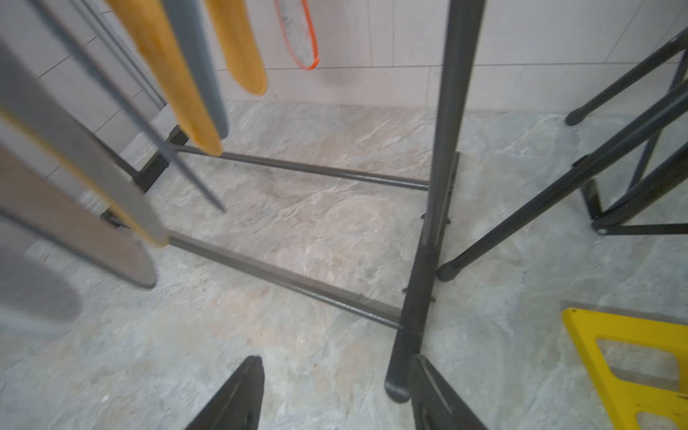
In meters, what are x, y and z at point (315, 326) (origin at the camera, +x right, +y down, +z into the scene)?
(-0.022, 0.117, 0.304)

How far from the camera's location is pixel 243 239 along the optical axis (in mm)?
401

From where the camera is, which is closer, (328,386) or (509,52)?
(328,386)

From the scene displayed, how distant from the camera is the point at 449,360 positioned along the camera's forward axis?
0.840 ft

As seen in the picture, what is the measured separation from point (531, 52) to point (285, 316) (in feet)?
1.570

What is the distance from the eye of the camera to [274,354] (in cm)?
29.9

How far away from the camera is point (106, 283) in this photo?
419 millimetres

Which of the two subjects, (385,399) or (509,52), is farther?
(509,52)

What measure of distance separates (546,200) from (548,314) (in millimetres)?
137

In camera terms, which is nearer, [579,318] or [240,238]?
[579,318]

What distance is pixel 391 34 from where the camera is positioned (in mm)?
369

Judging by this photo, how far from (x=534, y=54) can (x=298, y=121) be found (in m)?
0.404

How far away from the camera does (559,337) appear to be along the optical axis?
0.244 metres

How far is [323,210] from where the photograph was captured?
0.392 metres

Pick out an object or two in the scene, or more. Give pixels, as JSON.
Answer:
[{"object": "red-edged mesh insole", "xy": [298, 33]}]

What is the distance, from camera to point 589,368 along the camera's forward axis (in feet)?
0.729

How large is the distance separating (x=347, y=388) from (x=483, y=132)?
16.13 inches

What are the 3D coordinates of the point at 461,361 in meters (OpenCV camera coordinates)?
(0.135, 0.131, 0.253)
